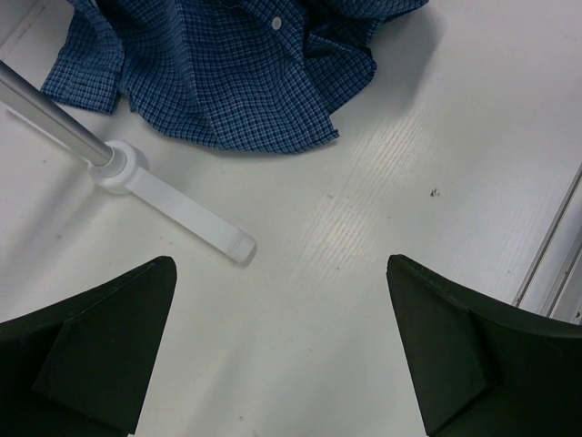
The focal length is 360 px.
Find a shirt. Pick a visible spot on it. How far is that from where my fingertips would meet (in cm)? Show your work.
Where the fingertips would meet: at (275, 256), depth: about 14.9 cm
Shirt: at (231, 75), depth: about 40.5 cm
Forward = object depth - fingertip depth = 40.5 - 14.9 = 25.6 cm
Right of the fingertips: about -6.0 cm
Down from the fingertips: about -17.9 cm
Straight-line distance = sqrt(forward^2 + right^2 + down^2) = sqrt(25.6^2 + (-6.0)^2 + (-17.9)^2) = 31.8 cm
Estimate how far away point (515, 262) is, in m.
0.346
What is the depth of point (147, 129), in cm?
42.5
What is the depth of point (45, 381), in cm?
7.2
